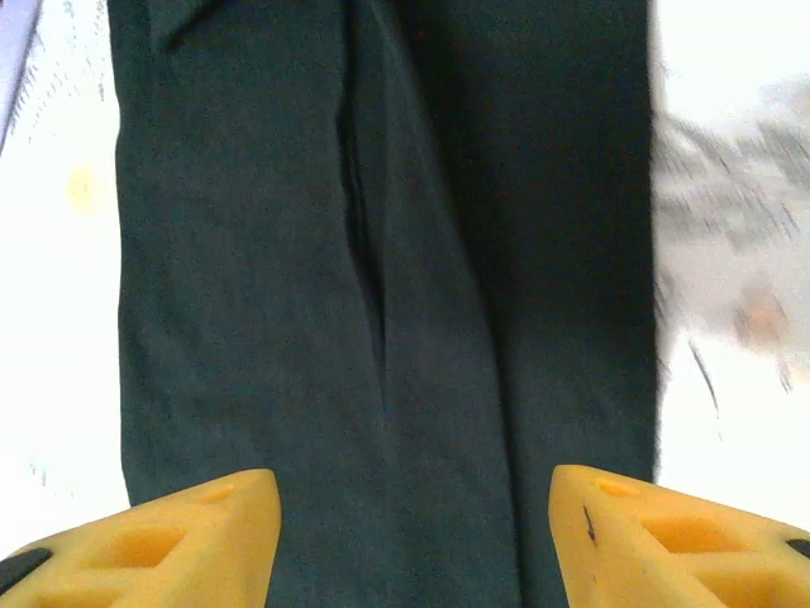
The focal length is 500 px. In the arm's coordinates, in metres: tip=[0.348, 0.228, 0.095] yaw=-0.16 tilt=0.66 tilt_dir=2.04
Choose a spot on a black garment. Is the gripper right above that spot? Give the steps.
Black garment: pixel (386, 241)
Spot straight below the gripper: (509, 427)
Gap right in the picture ≈ -0.042 m
Gap up in the picture ≈ 0.066 m
Picture right, in the arm's axes = (cos(yaw), sin(yaw)) = (cos(-0.16), sin(-0.16)) = (0.987, -0.159)
Picture up, in the arm's axes = (-sin(yaw), cos(yaw)) = (0.159, 0.987)
Move = gap right × picture right + gap up × picture up = -0.042 × (0.987, -0.159) + 0.066 × (0.159, 0.987) = (-0.031, 0.072) m
Goal = tip + move = (0.348, 0.228) + (-0.031, 0.072) = (0.317, 0.300) m
Distance to move = √((-0.031)² + 0.072²) = 0.078 m
Lined up (within 0.02 m)? 0.078 ≥ 0.02, so no
